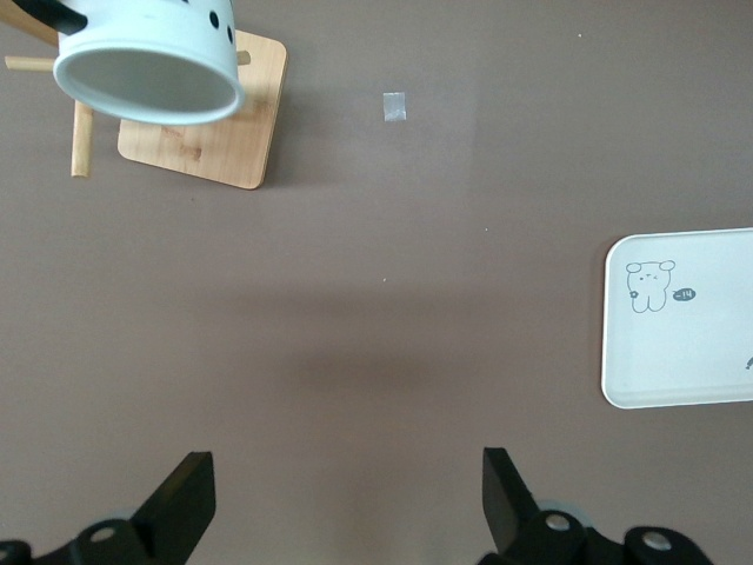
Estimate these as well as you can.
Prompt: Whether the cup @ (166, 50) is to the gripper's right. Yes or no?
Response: no

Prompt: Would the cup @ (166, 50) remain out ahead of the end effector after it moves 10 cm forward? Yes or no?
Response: no

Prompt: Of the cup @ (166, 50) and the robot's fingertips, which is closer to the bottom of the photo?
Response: the robot's fingertips

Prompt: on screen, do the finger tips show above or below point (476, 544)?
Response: above

